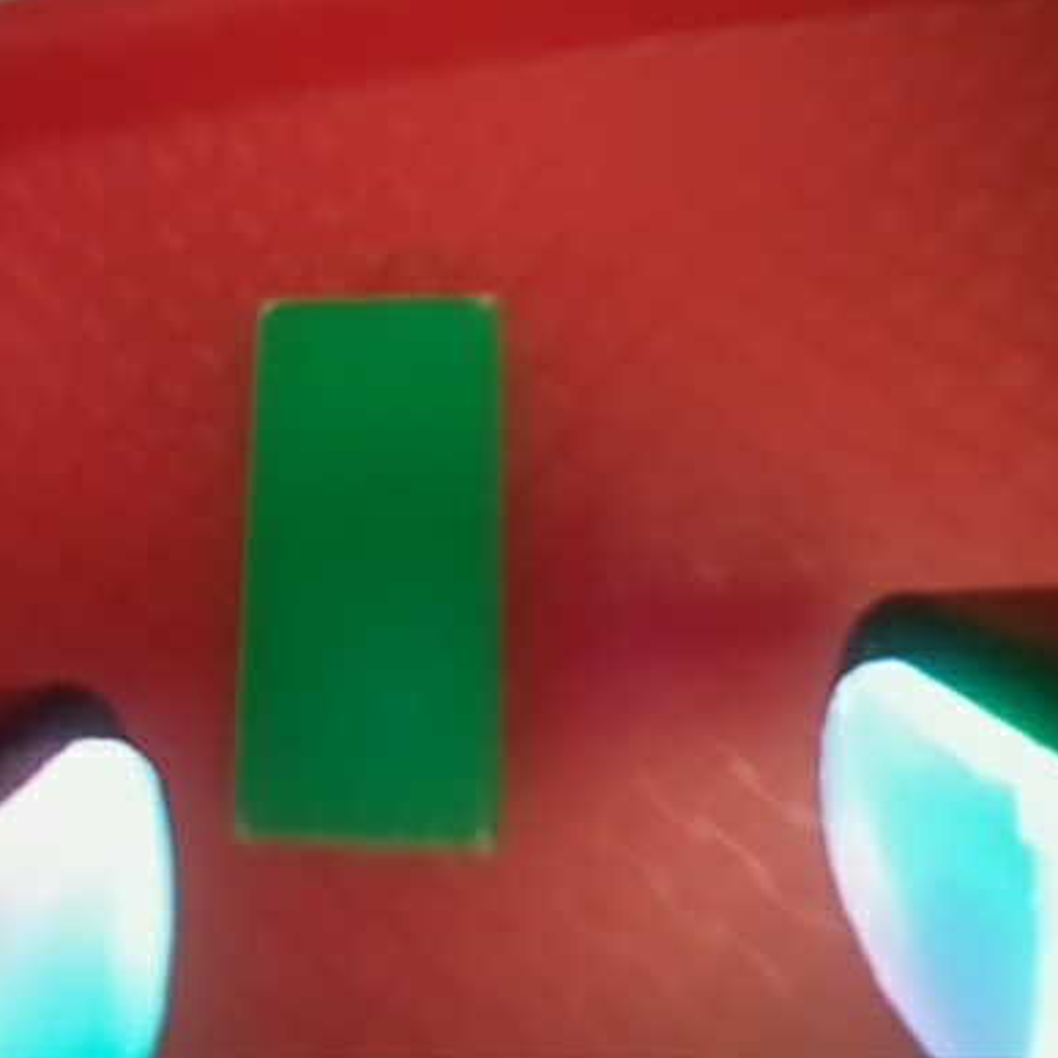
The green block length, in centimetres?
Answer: 5.8
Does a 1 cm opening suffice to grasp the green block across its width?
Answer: no
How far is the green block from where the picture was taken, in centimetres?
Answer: 9.7
